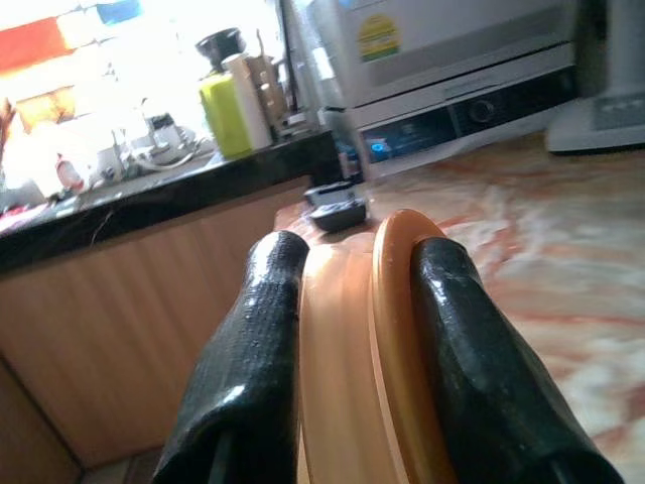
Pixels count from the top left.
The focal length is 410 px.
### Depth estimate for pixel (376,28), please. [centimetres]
81 cm

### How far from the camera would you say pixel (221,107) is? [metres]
1.00 m

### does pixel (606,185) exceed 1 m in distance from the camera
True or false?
False

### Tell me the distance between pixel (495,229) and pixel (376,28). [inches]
21 in

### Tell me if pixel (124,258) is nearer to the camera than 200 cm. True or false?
True

